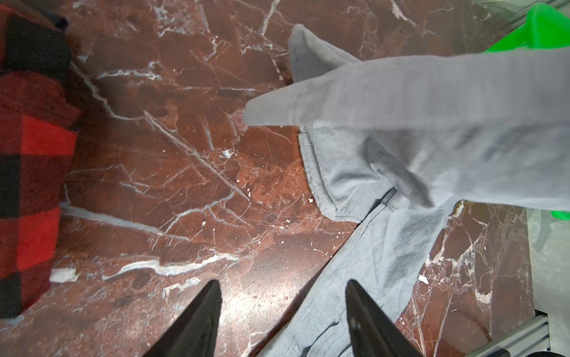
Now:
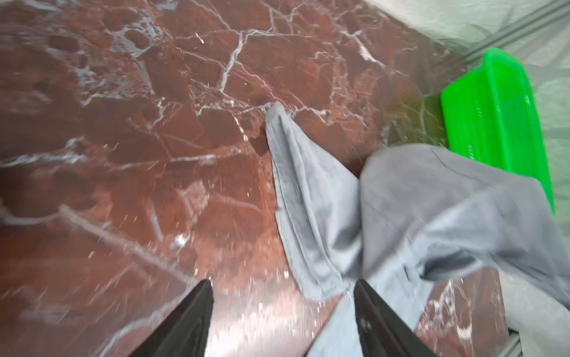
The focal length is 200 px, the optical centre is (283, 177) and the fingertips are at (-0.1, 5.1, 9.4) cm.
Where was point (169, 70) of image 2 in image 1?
[221, 13]
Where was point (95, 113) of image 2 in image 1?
[167, 43]
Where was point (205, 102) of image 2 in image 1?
[249, 44]
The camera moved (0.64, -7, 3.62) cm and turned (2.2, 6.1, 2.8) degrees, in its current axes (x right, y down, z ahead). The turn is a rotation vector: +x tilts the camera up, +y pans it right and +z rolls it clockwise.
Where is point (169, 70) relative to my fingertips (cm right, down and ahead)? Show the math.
In image 1: (221, 13)
Lens distortion: small, but non-square pixels can throw off triangulation
Estimated depth ≈ 20.4 cm
Right of the camera ≈ -11.7 cm
Down from the camera ≈ -10.2 cm
Offset = (right, down, depth) - fingertips = (-11.7, -10.2, 20.4) - (-0.1, 5.1, 9.4) = (-11.6, -15.3, 11.0) cm
Is that point where the fingertips would close? no
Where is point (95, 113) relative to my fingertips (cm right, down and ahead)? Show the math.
In image 1: (167, 43)
Lens distortion: small, but non-square pixels can throw off triangulation
Estimated depth ≈ 17.3 cm
Right of the camera ≈ -16.3 cm
Down from the camera ≈ -5.2 cm
Offset = (right, down, depth) - fingertips = (-16.3, -5.2, 17.3) - (-0.1, 5.1, 9.4) = (-16.2, -10.3, 7.9) cm
Is that point where the fingertips would close? no
